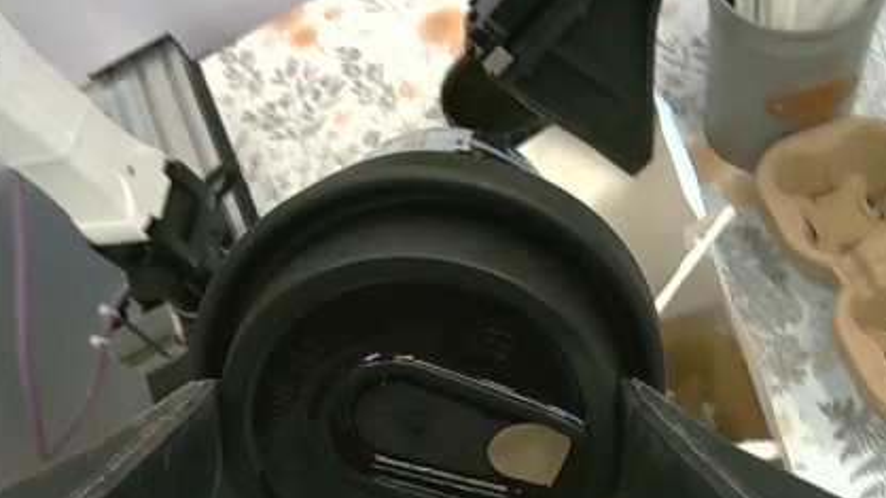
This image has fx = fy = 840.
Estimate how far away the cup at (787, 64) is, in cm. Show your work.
Physical size ≈ 9.9 cm
Endpoints: (709, 41), (857, 85)
Size in pixels = √((857 - 709)² + (85 - 41)²) = 154 px
Depth = focal length · physical size / size in pixels = 840 · 9.9 / 154 = 54.0 cm
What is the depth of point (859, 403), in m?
0.536
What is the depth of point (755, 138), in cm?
59.1
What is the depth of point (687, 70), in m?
0.682
